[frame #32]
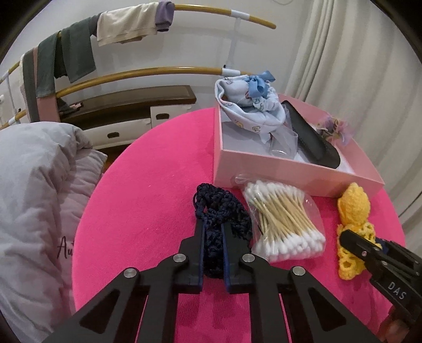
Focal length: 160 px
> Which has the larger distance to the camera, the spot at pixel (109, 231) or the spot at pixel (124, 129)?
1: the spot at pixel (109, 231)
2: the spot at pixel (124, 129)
2
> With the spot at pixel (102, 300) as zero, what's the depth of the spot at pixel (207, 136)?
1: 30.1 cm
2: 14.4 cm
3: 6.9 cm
2
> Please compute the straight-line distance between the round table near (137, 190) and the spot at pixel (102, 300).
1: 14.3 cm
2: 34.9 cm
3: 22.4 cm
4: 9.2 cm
4
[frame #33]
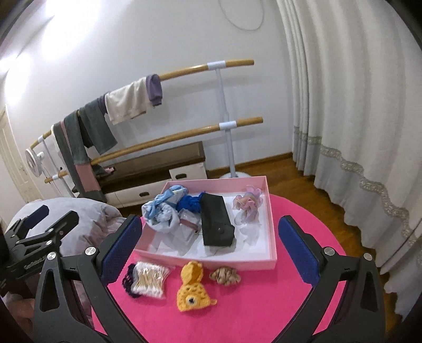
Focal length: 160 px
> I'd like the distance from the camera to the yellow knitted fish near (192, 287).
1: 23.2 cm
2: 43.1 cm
1
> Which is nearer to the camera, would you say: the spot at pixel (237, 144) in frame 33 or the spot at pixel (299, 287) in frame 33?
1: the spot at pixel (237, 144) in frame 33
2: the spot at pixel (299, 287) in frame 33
2
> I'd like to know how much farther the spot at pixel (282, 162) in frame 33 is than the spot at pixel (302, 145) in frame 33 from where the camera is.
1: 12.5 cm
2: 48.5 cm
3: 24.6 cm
2
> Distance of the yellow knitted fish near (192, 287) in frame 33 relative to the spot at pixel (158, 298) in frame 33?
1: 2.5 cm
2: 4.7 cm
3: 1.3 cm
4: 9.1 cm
4
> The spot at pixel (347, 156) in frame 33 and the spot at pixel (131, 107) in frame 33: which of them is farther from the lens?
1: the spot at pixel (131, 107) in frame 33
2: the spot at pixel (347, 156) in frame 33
1
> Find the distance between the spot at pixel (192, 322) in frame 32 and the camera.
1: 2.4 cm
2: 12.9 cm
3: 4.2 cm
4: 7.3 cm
4
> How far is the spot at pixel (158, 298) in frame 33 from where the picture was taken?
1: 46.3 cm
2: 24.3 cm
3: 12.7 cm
2
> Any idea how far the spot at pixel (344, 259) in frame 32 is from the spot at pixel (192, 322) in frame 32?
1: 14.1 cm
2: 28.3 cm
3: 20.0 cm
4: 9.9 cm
1
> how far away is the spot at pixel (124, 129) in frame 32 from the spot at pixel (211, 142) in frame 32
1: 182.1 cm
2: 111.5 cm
2
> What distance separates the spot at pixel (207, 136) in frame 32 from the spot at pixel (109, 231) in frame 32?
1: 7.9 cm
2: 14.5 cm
2
